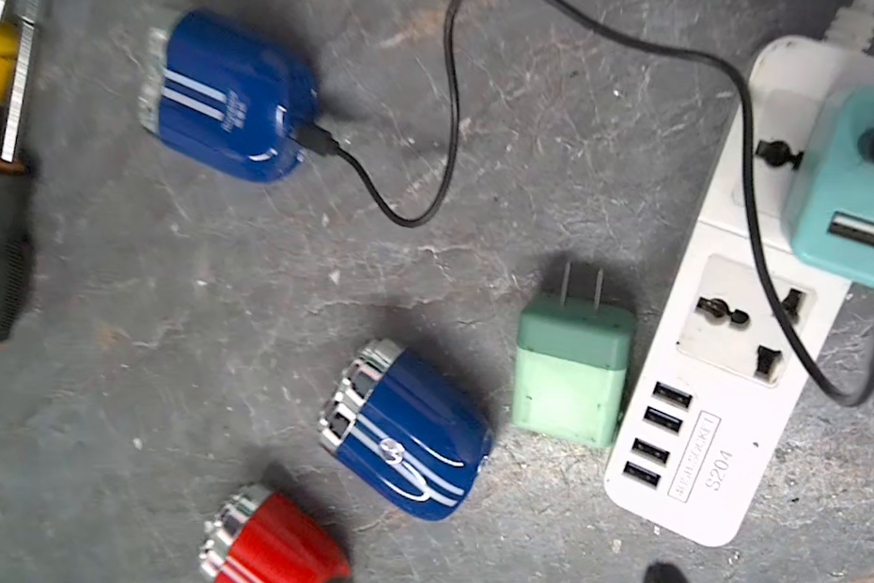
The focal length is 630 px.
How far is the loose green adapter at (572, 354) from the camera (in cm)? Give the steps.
Physical size ≈ 4.1 cm
Endpoints: (517, 345), (627, 363)
Size in pixels = sqrt((627 - 517)^2 + (363 - 345)^2) = 111 px
Depth = focal length * physical size / size in pixels = 630 * 4.1 / 111 = 23.3 cm
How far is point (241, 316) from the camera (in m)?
0.31
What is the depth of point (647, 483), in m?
0.23
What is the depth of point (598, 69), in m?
0.23
